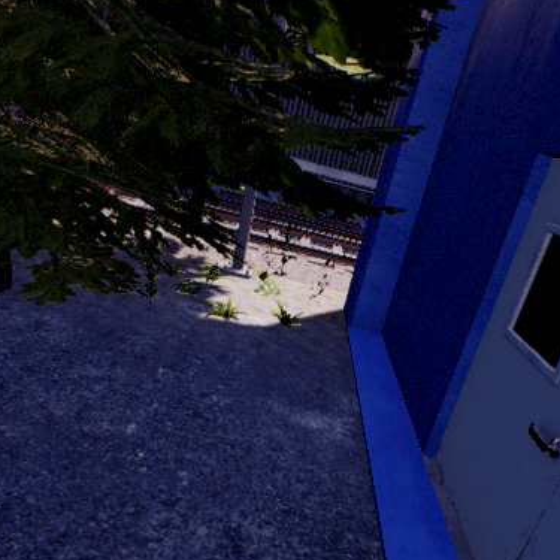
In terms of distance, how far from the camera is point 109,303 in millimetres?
5918

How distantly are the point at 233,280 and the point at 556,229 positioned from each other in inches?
222

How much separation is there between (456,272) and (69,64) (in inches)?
126

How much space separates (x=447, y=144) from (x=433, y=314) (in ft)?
7.38

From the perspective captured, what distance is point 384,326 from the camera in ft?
21.8

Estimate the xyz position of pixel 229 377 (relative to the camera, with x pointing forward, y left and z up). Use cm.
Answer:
(470, 49, -98)

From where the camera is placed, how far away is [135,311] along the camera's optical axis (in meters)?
5.85

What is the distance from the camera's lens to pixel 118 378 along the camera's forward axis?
4281mm

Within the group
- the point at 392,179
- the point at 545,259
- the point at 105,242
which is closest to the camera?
the point at 545,259

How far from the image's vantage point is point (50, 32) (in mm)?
3169

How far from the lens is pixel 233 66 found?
329cm

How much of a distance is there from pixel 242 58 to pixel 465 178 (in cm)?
234

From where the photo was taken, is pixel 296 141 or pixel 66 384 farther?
pixel 66 384

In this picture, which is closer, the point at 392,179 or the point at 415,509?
the point at 415,509

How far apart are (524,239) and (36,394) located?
151 inches

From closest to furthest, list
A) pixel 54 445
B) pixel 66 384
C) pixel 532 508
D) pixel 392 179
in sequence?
pixel 532 508 → pixel 54 445 → pixel 66 384 → pixel 392 179

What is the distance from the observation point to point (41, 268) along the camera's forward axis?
166 inches

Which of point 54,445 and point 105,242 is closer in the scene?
point 54,445

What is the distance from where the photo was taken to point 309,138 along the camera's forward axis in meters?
3.55

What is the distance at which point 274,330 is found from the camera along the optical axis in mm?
6157

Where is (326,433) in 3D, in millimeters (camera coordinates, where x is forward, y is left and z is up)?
(4017, -413, -1361)

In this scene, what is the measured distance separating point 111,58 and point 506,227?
8.88 ft

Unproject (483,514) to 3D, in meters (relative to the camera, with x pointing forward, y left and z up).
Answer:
(2.81, -1.33, -1.53)
